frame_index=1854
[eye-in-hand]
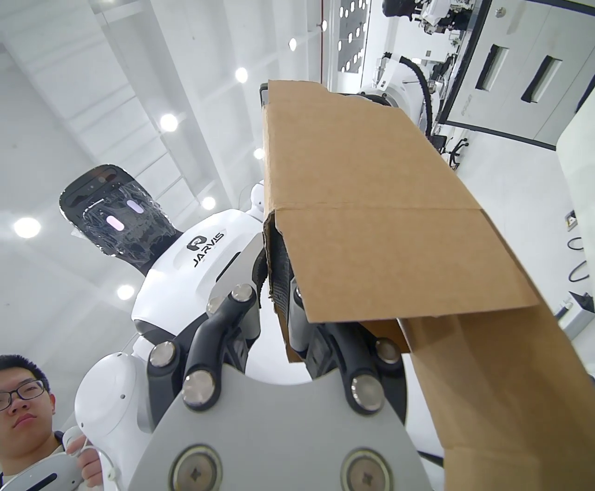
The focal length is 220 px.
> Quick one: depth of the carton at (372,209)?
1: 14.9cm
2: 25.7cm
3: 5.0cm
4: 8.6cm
4
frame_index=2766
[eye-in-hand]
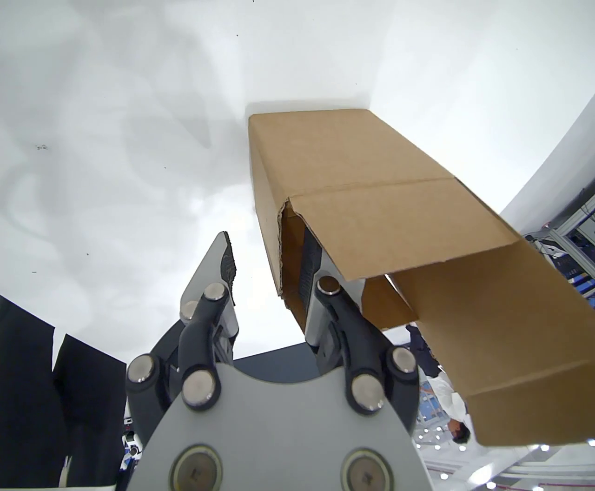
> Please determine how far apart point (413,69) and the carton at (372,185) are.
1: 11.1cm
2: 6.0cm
1
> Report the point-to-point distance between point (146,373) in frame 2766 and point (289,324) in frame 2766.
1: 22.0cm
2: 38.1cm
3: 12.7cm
2
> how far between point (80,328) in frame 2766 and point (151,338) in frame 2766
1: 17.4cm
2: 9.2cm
2
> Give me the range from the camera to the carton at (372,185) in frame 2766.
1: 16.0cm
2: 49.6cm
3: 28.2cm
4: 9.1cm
4
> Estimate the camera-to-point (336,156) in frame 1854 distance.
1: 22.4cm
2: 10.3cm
2
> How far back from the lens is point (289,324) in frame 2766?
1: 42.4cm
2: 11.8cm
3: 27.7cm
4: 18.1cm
1
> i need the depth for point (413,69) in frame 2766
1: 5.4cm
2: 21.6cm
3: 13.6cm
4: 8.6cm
3
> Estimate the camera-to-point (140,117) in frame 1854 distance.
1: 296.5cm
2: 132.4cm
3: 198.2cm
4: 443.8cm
1
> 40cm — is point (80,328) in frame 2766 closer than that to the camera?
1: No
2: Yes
2
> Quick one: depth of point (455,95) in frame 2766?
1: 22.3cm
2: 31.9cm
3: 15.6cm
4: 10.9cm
3
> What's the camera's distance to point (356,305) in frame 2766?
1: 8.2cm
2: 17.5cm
1
